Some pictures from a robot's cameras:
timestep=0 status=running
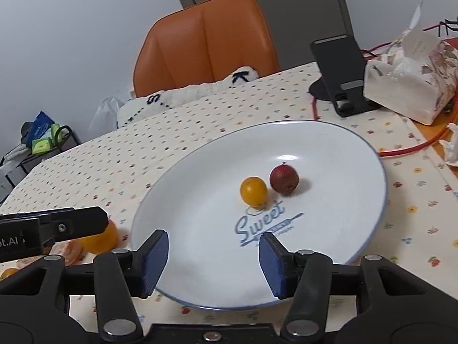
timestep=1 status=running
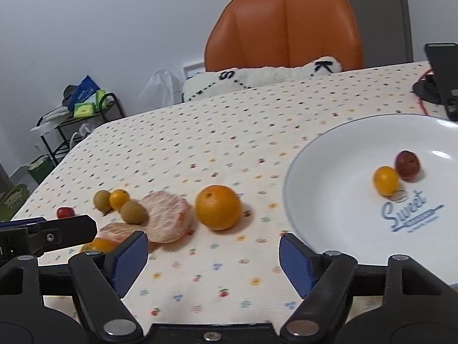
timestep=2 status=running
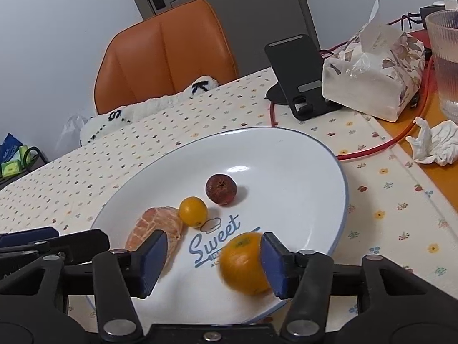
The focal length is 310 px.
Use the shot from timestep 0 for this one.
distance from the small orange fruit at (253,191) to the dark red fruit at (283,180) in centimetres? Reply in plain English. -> About 2.7cm.
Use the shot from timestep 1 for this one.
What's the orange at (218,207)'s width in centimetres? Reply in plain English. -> 4.1cm, roughly.
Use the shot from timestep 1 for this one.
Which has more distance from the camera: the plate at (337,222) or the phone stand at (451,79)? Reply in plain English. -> It would be the phone stand.
